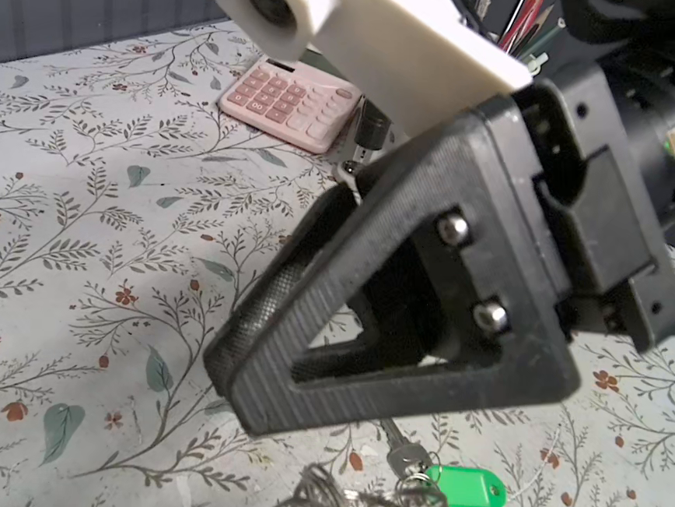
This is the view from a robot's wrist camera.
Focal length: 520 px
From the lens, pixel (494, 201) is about 5.2 inches away.
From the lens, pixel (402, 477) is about 11.4 inches away.
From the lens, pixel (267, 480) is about 10.3 inches away.
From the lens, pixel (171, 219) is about 15.4 inches away.
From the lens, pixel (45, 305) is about 11.6 inches away.
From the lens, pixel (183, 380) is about 11.4 inches away.
